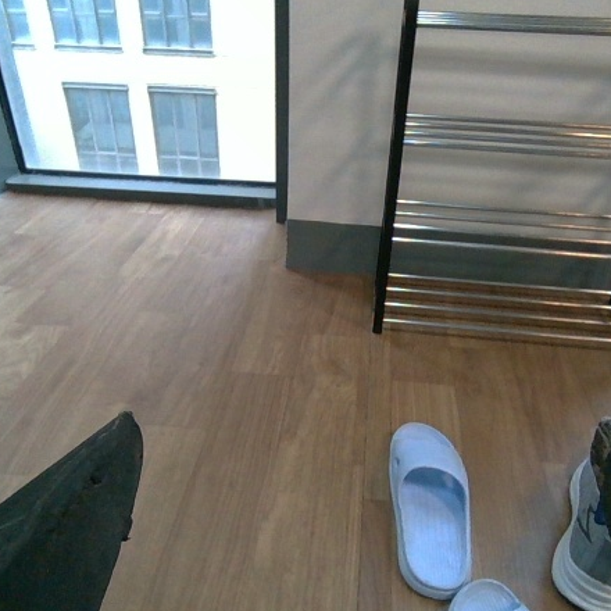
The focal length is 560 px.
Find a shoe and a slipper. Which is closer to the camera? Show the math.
Shoe: pixel (585, 575), depth ~ 56.9 cm
Slipper: pixel (428, 475), depth ~ 68.3 cm
Compare the depths: 56.9 < 68.3
Closer: shoe
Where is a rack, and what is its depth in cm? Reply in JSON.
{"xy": [576, 315], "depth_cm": 103.3}
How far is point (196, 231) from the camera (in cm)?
140.8
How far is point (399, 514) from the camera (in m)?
0.650
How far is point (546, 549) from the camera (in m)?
0.646
